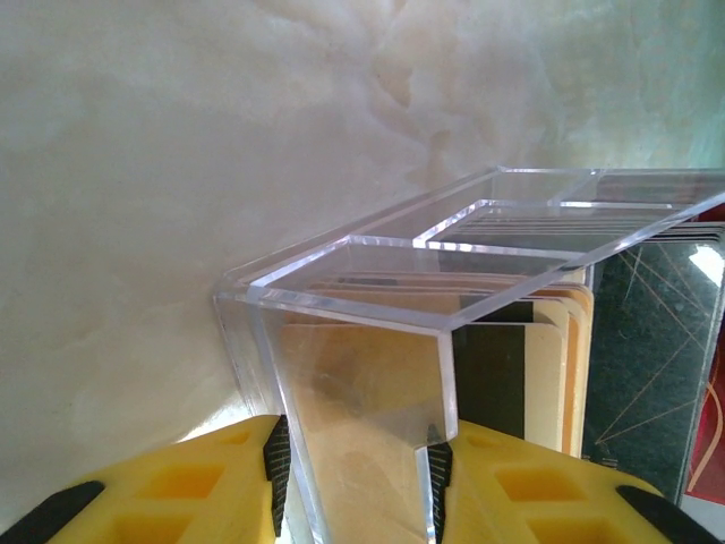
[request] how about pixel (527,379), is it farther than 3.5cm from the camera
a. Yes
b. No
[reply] a.
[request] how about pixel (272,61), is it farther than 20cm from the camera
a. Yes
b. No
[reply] b.
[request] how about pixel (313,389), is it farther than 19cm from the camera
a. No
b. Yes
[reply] a.
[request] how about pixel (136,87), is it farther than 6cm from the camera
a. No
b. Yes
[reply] b.
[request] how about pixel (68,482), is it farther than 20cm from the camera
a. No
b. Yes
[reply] a.
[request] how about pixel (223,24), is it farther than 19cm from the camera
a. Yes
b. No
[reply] b.
